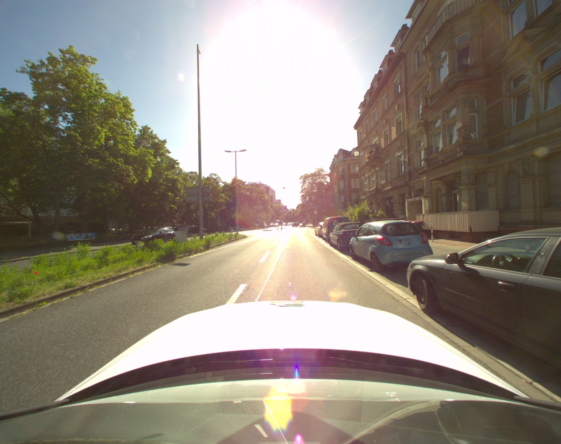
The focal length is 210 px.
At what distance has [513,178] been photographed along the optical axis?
32.3ft

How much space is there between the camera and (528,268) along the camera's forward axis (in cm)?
208

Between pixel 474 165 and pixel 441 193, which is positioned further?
pixel 441 193

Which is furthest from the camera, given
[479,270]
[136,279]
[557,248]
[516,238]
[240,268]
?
[240,268]

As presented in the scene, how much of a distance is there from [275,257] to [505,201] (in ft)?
37.4

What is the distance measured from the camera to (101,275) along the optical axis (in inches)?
217

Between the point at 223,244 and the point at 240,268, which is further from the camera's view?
the point at 223,244

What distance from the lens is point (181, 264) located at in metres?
8.00

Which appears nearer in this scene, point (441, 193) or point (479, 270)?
point (479, 270)

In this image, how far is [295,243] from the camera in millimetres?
15226

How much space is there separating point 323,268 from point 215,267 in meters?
3.73

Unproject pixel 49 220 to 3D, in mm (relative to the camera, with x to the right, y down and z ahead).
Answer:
(-40442, -6, 36108)

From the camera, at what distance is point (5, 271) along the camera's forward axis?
5551 millimetres

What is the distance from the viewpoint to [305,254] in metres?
9.86

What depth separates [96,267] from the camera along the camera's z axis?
6.35 metres

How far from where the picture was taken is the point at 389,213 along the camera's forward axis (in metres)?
22.0

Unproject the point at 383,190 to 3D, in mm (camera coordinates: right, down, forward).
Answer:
(10820, -3208, 22860)

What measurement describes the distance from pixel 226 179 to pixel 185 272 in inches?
2283

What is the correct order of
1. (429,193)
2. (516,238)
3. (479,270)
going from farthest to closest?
1. (429,193)
2. (479,270)
3. (516,238)

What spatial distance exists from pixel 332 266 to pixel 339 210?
4580 cm

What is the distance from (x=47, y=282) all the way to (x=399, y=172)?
76.0ft

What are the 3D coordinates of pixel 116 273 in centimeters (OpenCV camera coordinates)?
(-480, 147, 598)

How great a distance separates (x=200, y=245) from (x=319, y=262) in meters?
6.67
